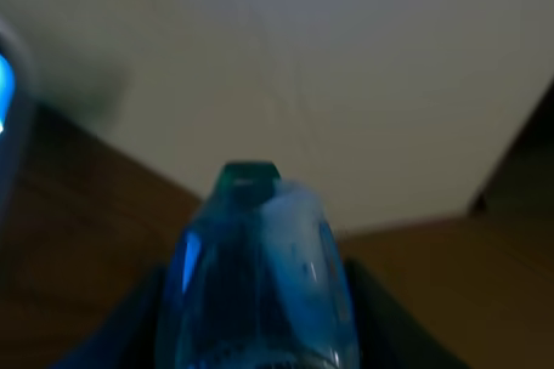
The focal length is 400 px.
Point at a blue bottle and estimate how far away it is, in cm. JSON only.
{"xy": [256, 314], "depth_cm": 6.8}
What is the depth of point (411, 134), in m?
0.334
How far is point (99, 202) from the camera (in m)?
0.283
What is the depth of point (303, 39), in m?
0.212
